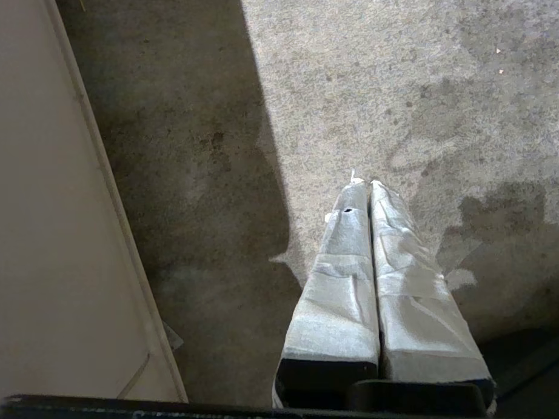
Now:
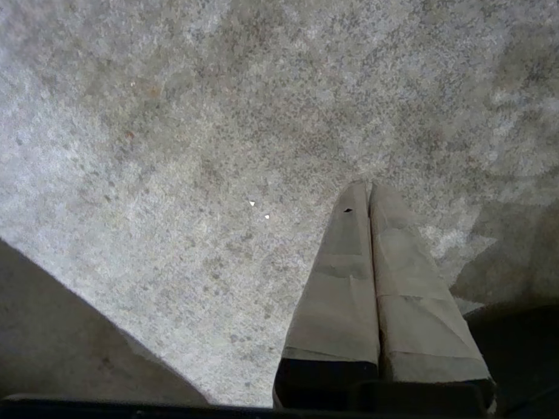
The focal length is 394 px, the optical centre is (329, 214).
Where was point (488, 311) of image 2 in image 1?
[521, 280]
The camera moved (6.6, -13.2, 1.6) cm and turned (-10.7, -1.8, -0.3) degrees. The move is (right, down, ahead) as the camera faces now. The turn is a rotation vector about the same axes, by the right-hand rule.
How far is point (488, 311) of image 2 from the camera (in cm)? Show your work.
Match in image 1: (521, 280)
Lens distortion: small
With the camera's turn undone = (521, 280) rotated by (10.7, 1.8, 0.3) degrees = (534, 207)
Shift in y = 207 − 311 = -104 px
Pixels from centre = 207 − 214 = -7 px
Depth = (focal length × move down − pixels from centre × move ahead) / shift = (394 × (-13.2) − (-7) × 1.6) / (-104) = (-5200.8 − (-11.2)) / (-104) = -5189.6 / (-104) = 49.9 cm
